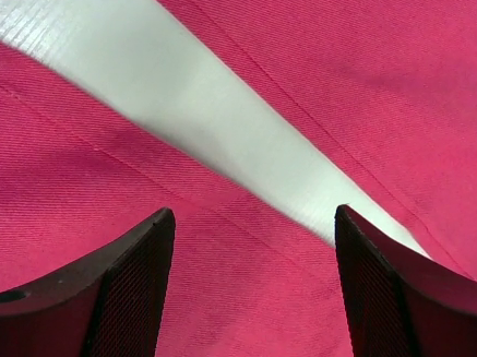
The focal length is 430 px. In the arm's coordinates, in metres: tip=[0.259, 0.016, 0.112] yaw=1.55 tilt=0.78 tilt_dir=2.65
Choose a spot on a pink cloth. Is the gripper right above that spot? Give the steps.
Pink cloth: at (393, 23)
Spot straight below the gripper: (178, 163)
Error right in the image ~ 0.145 m
Error up in the image ~ 0.081 m
Image right, in the arm's axes = (cos(yaw), sin(yaw)) = (cos(1.55), sin(1.55)) = (0.021, 1.000)
Image up, in the arm's axes = (-sin(yaw), cos(yaw)) = (-1.000, 0.021)
Move = error right * image right + error up * image up = 0.145 * (0.021, 1.000) + 0.081 * (-1.000, 0.021) = (-0.078, 0.147) m
Target = tip + move = (0.259, 0.016) + (-0.078, 0.147) = (0.181, 0.163) m
Distance to move = sqrt((-0.078)**2 + 0.147**2) = 0.166 m
Lined up (within 0.02 m)? 0.166 >= 0.02, so no
